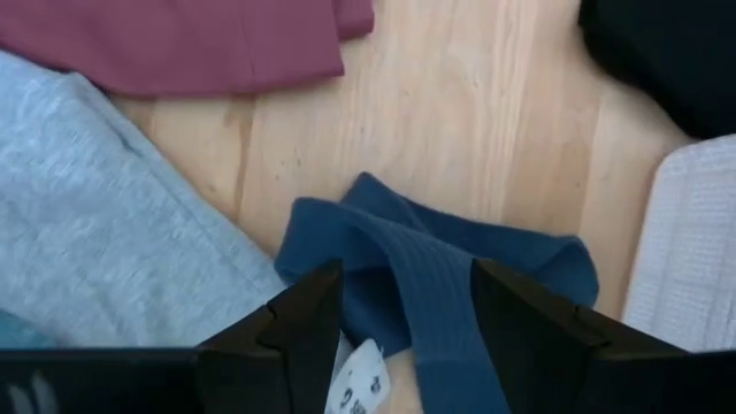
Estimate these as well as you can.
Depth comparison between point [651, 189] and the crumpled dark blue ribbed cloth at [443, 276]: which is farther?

point [651, 189]

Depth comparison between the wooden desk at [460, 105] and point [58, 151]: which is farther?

wooden desk at [460, 105]

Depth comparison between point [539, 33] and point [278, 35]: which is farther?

point [539, 33]

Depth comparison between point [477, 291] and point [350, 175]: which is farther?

point [350, 175]

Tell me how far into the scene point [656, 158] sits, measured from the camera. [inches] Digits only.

8.8

